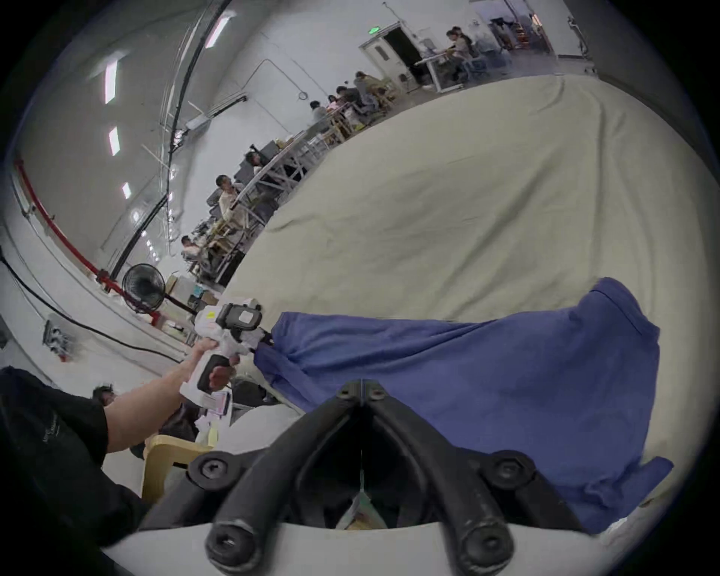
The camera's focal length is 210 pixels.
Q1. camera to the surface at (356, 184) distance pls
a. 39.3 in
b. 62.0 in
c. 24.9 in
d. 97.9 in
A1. c.

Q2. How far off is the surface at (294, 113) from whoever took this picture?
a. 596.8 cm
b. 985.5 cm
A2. a.

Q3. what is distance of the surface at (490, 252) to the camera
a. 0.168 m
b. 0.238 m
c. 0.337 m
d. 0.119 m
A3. b.

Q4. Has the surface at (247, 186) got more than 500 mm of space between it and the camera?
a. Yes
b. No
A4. a.

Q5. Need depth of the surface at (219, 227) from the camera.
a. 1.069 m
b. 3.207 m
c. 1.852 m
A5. b.

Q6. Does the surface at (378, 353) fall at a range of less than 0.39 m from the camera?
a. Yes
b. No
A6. a.

